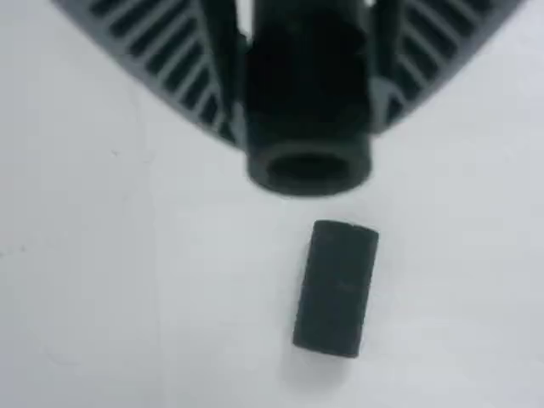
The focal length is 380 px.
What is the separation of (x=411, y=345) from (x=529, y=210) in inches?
3.86

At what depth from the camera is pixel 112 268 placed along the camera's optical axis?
0.814 feet

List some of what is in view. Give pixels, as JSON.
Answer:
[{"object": "black sleeve", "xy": [308, 145]}]

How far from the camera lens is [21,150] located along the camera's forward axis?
0.25 meters

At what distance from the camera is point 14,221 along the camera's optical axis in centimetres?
25.6

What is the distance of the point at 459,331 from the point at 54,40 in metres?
0.30

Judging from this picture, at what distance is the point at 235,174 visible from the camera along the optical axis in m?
0.23

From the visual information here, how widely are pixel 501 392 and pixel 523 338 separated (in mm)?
33

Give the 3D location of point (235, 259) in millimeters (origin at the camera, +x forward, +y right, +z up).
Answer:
(235, -19, -38)

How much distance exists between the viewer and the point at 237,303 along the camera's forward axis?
23.7 cm

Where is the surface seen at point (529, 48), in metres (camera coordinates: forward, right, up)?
(0.199, 0.136, 0.078)

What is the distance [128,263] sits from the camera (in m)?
0.25

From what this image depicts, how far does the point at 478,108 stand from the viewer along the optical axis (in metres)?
0.21

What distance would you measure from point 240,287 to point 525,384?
0.557 ft

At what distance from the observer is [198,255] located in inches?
9.38
